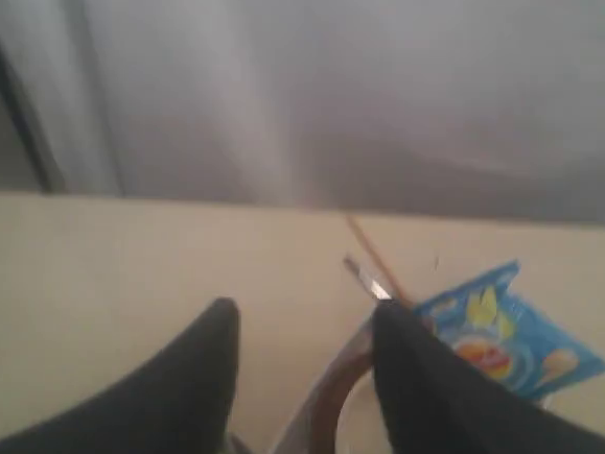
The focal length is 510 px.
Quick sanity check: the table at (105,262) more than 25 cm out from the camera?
yes
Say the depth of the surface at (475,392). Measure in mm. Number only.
77
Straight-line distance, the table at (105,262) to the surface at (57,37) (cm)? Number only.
32.6
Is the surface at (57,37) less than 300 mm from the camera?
no
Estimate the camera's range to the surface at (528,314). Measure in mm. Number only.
412
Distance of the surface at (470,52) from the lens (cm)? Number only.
70.4
